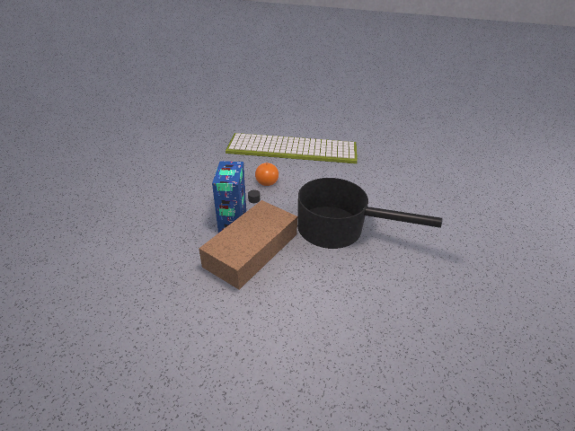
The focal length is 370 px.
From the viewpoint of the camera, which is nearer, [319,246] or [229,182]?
[229,182]

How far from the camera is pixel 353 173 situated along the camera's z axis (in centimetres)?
116.3

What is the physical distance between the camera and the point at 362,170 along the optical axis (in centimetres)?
118.1

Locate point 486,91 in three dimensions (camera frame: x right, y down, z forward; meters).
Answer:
(0.938, -0.587, 1.755)

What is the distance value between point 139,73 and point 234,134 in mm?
859

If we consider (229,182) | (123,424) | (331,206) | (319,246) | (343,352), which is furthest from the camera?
(331,206)

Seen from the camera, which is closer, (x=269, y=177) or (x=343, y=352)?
(x=343, y=352)

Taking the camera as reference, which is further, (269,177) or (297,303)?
(269,177)

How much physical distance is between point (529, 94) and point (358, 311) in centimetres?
157.7

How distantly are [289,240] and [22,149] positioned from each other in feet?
3.216

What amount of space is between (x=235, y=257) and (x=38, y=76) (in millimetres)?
1641

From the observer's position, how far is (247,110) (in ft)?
4.978

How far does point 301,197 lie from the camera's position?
942mm

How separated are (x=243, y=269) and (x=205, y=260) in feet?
0.322

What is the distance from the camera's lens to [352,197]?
0.970 metres

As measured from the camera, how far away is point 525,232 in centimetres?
96.2

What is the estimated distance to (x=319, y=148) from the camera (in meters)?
1.249

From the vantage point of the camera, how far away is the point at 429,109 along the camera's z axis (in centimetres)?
156.6

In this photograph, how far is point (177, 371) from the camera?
0.649m

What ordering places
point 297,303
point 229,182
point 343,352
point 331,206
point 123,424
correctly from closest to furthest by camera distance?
point 123,424 < point 343,352 < point 297,303 < point 229,182 < point 331,206

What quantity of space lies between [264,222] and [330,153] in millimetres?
453

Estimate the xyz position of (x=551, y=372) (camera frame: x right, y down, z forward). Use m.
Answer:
(0.470, 0.279, 0.664)

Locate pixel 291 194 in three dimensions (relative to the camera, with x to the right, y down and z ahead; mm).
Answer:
(12, -61, 1069)
